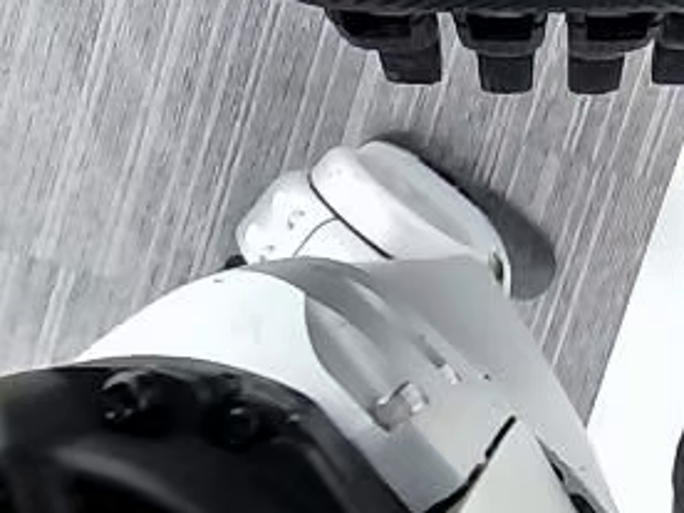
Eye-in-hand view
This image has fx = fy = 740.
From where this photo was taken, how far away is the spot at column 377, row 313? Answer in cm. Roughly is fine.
About 11 centimeters.

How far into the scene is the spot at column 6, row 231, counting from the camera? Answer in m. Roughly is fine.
About 0.69 meters.

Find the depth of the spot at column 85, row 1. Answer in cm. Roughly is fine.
About 63 centimeters.

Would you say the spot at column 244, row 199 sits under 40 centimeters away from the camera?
No.

